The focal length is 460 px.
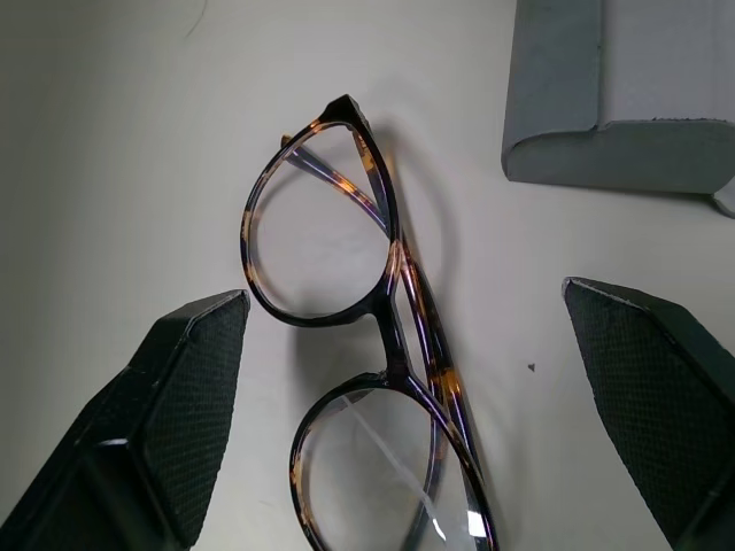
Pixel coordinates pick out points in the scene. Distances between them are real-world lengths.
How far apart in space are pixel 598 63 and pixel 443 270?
69 millimetres

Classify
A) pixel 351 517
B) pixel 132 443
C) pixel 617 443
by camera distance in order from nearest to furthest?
pixel 132 443 < pixel 617 443 < pixel 351 517

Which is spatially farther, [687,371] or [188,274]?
[188,274]

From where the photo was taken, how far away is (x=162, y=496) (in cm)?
6.2

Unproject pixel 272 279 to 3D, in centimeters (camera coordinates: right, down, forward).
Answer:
(-2.7, 0.1, 13.8)

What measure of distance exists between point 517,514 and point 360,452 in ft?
0.143

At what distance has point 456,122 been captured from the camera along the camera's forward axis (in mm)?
148

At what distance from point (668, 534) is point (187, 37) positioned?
189 mm

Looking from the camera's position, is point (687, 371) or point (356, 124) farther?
point (356, 124)

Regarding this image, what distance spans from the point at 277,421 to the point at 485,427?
0.188ft

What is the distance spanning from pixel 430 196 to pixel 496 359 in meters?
0.053

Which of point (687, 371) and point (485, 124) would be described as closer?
point (687, 371)

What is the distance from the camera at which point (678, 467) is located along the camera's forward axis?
66mm

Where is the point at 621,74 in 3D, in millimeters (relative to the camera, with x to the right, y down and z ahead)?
(67, -52, 116)

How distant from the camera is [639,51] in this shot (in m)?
0.117

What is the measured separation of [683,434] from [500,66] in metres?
0.129

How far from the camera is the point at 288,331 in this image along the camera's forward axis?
0.436 feet

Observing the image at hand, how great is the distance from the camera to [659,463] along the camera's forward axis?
0.071m

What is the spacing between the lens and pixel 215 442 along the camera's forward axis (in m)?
0.079

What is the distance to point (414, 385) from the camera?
10.9 cm

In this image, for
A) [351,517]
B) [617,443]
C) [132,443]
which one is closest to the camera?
[132,443]

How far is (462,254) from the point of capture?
0.137 meters

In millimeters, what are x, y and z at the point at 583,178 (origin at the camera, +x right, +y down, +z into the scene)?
(64, -28, 132)
